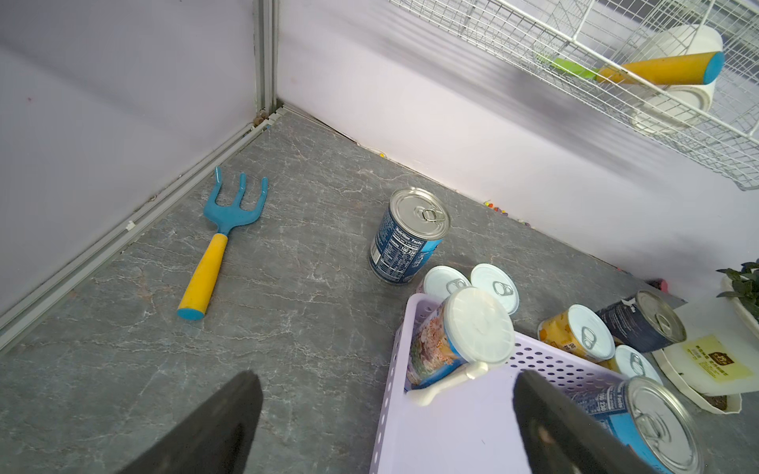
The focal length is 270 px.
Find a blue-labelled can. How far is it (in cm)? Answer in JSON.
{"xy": [415, 226], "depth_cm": 33.0}
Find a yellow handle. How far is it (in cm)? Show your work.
Pixel: (196, 298)
Edges: (188, 319), (221, 234)
Size in pixels = √((221 − 188)² + (319 − 234)²) = 91 px
True size ≈ 10.2 cm
Depth = focal length × true size ÷ size in pixels = 270 × 10.2 ÷ 91 = 30.3 cm
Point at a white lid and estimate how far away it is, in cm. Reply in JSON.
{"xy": [488, 277], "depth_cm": 38.7}
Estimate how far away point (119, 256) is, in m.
0.31
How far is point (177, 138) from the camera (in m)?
0.41
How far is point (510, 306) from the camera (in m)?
0.37
